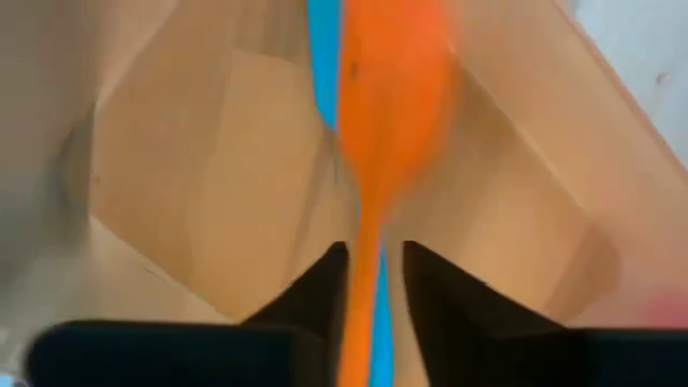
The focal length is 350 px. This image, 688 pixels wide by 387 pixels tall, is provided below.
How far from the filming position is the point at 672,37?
0.13m

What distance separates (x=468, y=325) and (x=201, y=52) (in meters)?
0.14

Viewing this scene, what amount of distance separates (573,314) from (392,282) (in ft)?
0.31

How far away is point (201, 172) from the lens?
0.505 feet

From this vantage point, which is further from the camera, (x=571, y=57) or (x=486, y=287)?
(x=571, y=57)

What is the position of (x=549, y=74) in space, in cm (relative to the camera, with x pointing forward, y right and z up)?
(13.9, 8.3, 4.8)

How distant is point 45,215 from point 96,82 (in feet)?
0.23

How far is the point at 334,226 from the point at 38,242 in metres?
0.14

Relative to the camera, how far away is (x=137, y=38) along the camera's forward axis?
13.6 cm

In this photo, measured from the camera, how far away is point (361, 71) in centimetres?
13.7

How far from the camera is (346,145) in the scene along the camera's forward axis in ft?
0.49

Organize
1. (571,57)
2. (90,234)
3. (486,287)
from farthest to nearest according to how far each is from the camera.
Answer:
(90,234), (571,57), (486,287)

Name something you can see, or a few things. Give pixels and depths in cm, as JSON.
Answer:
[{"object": "spoon", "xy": [392, 97], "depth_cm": 14.1}, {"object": "blue utensil", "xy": [323, 43], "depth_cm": 13.5}]

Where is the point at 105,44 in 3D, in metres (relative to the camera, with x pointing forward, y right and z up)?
(0.137, -0.095, 0.060)

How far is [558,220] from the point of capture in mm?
160

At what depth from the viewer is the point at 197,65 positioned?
13.9 cm

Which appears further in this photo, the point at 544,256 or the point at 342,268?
the point at 544,256

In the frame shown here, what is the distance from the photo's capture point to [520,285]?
171 millimetres
